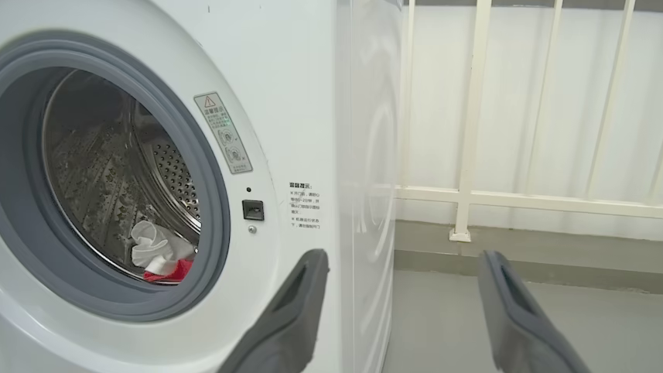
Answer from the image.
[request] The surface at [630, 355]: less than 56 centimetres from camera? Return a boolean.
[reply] False
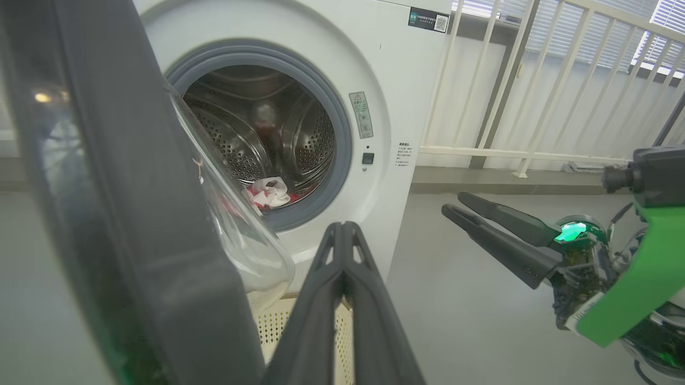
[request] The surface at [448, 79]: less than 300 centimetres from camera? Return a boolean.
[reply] True
